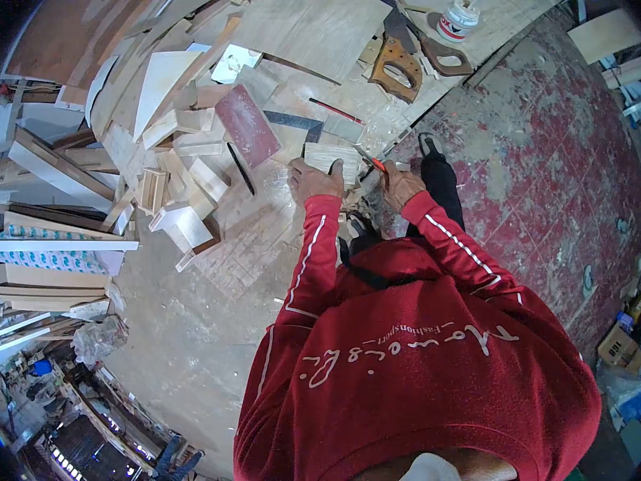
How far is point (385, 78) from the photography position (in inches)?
17.42

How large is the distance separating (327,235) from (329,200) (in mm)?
64

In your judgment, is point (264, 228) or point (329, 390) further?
point (264, 228)

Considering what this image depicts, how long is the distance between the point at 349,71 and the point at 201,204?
1.595 feet

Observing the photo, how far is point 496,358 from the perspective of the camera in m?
0.160

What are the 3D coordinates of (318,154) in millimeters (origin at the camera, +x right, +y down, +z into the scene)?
(-5, -180, 496)

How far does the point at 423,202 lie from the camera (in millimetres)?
407

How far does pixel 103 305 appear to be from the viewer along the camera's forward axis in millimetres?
1791

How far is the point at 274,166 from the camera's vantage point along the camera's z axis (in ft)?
1.823

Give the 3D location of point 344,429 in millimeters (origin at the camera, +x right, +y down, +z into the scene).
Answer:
(18, 149, 153)

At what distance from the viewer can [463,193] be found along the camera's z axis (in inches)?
41.18

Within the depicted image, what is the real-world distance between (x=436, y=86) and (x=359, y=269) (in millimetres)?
467

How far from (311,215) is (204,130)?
0.395 metres

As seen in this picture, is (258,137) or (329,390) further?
(258,137)

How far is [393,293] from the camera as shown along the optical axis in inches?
12.35

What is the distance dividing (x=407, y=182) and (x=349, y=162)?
138 mm

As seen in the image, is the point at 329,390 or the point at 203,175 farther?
the point at 203,175

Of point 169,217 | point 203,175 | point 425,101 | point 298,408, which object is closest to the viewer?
point 298,408

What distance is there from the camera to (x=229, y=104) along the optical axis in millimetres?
482

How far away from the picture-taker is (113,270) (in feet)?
5.354

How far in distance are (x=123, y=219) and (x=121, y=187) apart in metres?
0.263

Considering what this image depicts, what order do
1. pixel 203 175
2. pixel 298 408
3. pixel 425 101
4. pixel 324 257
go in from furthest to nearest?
pixel 203 175 → pixel 425 101 → pixel 324 257 → pixel 298 408

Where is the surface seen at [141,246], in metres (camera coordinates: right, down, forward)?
(-1.402, 0.036, 1.563)
